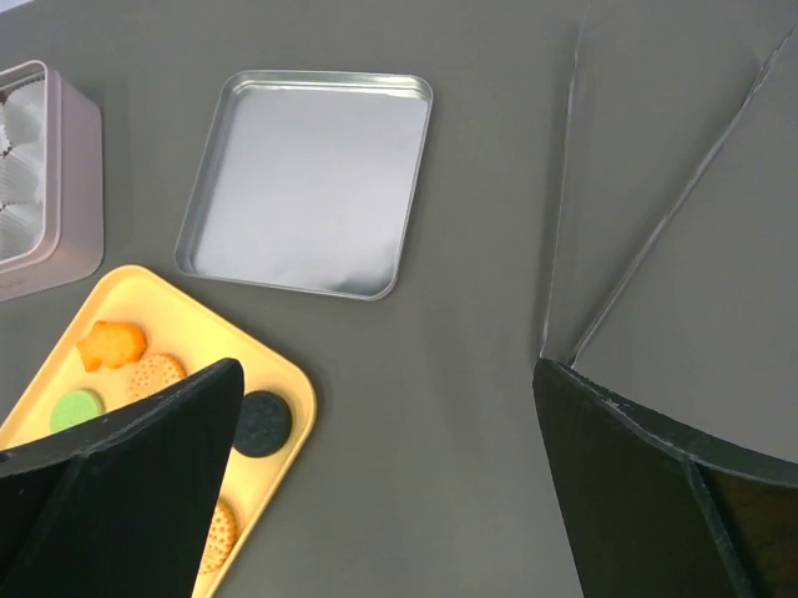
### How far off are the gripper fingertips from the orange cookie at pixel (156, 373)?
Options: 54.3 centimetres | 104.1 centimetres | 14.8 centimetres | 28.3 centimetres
28.3 centimetres

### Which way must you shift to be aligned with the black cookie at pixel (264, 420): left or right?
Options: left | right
left

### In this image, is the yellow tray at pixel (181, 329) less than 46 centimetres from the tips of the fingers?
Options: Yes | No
Yes

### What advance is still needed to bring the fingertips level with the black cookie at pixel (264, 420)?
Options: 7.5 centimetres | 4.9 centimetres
7.5 centimetres

